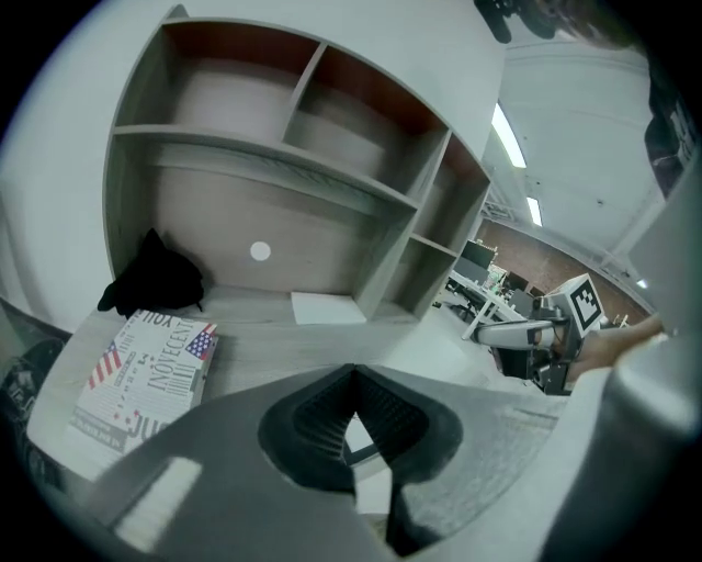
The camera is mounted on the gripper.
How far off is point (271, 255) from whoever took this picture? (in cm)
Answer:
Approximately 38.8 cm.
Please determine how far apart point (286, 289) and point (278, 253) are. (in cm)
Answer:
Approximately 11.0 cm.
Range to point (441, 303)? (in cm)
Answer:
284.7 cm.
